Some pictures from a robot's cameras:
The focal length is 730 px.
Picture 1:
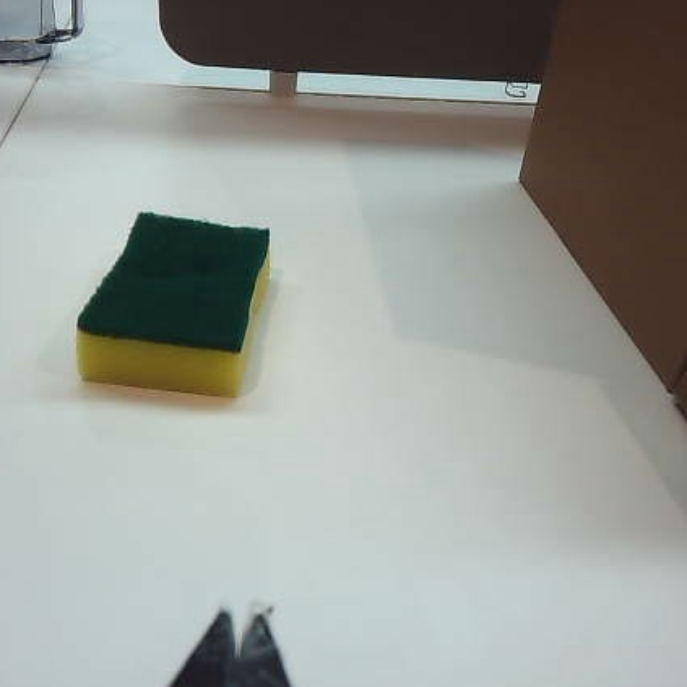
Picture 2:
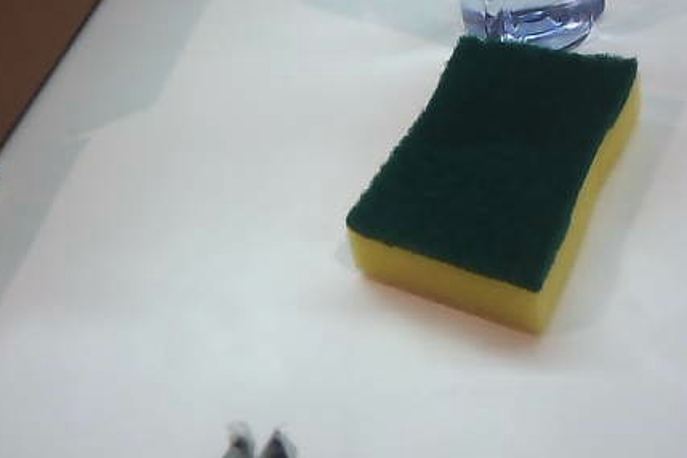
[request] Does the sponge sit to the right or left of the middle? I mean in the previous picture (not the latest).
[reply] Left
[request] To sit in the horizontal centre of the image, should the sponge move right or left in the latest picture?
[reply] Left
